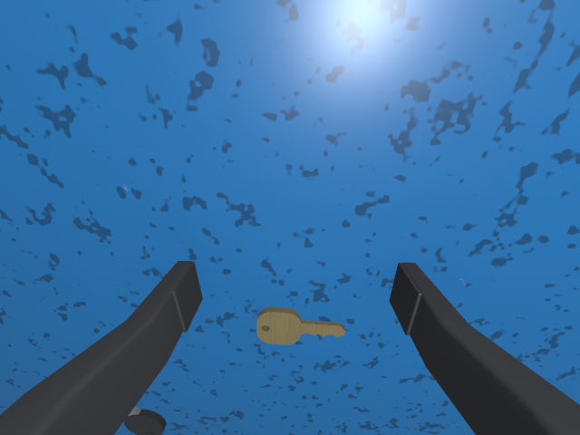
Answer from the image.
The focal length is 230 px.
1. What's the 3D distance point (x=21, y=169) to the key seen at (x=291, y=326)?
The distance from point (x=21, y=169) to the key seen at (x=291, y=326) is 12.6 cm.
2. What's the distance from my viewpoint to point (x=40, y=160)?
Seen from the camera, point (x=40, y=160) lies at a depth of 8.5 cm.
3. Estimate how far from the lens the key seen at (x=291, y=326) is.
Measured from the camera, the key seen at (x=291, y=326) is 10.9 cm away.
